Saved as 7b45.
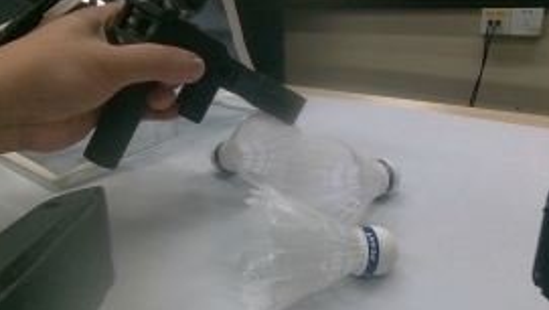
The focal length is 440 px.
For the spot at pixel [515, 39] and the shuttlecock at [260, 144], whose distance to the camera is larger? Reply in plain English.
It would be the spot at pixel [515, 39].

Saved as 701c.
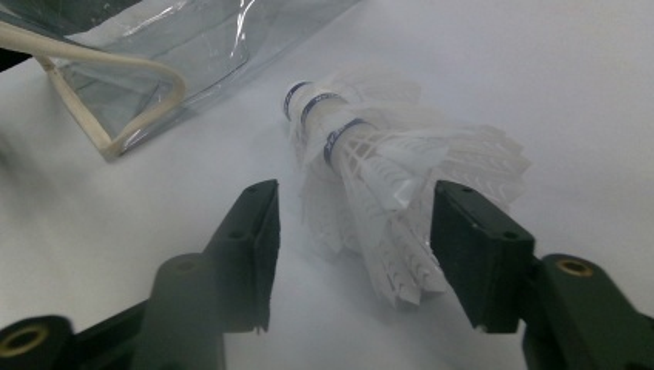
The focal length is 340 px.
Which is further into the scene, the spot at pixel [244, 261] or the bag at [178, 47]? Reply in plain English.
The bag at [178, 47], I'd say.

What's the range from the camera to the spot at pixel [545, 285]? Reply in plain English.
Close to 2.4 inches.

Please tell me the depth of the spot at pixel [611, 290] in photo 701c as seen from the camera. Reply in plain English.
Around 2.3 inches.

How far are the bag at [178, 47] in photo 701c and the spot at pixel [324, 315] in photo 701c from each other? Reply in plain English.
~11.1 inches

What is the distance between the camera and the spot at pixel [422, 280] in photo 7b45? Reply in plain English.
I'd say 8.7 inches.

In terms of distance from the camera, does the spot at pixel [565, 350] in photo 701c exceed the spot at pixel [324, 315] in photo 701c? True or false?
false

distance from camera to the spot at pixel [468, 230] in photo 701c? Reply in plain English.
Close to 2.9 inches.

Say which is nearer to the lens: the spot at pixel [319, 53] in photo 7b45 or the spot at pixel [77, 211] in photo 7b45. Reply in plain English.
The spot at pixel [77, 211] in photo 7b45 is closer.

